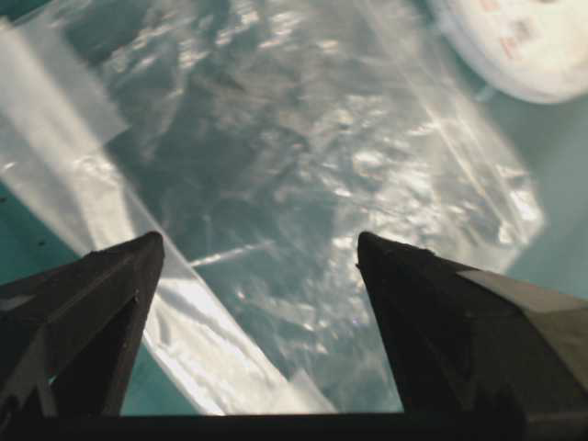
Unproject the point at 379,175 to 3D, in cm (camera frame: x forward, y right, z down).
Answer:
(25.0, 4.1, -1.8)

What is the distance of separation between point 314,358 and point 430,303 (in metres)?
0.13

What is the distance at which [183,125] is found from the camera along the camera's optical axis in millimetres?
211

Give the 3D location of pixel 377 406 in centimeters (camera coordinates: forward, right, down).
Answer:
(23.3, 3.7, 7.6)

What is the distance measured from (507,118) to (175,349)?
0.20m

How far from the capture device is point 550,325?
0.270 ft

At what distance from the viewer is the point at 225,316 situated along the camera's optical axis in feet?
0.68

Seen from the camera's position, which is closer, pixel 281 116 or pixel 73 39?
pixel 73 39

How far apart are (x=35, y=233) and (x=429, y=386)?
0.427 ft

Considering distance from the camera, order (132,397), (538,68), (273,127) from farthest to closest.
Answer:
(538,68)
(273,127)
(132,397)

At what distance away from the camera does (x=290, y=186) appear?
0.750 feet

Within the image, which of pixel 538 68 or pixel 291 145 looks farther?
pixel 538 68

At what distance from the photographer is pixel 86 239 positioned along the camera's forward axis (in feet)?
0.62

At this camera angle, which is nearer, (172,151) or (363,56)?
(172,151)

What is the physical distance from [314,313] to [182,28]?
11.9cm

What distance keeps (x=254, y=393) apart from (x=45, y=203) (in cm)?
9.7

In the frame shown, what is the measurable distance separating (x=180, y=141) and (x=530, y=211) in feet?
0.61

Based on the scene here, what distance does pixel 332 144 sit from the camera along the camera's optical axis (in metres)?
0.24

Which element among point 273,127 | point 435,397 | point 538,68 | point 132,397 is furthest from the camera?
point 538,68

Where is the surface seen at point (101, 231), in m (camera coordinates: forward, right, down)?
(0.193, -0.060, 0.005)

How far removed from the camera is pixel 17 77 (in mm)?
186

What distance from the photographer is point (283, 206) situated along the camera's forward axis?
8.90 inches

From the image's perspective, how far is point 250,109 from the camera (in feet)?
0.74
